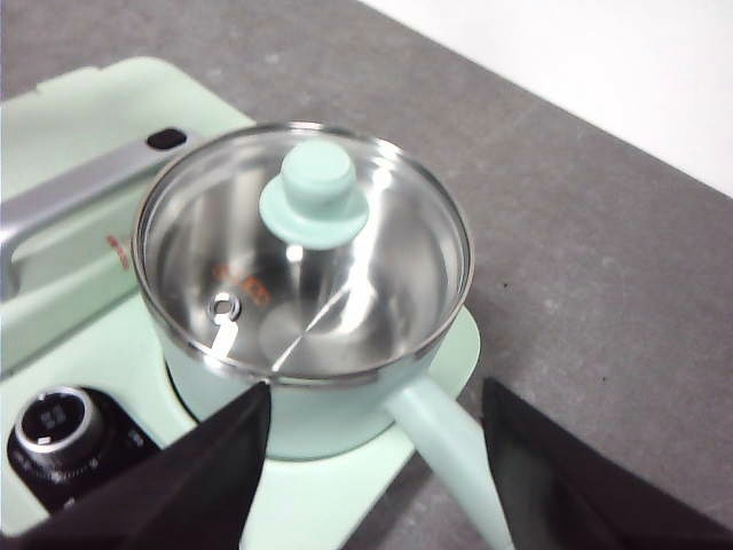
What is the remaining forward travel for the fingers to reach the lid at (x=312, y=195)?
About 10.4 cm.

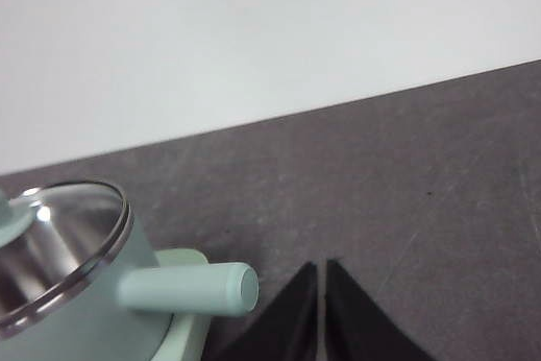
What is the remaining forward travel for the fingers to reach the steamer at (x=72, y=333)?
About 11.3 cm.

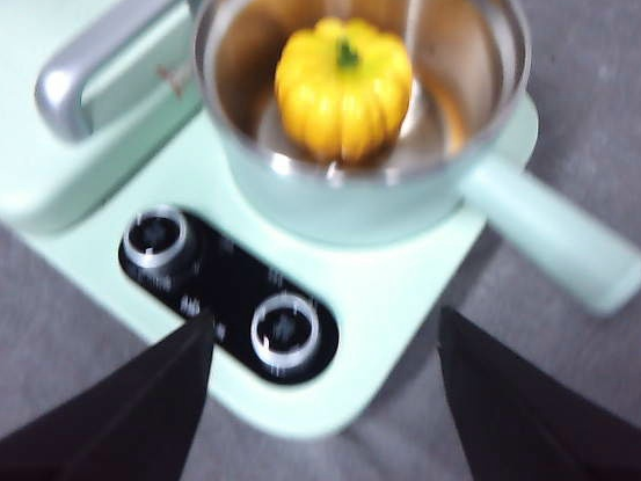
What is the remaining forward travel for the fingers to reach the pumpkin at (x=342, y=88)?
About 16.6 cm.

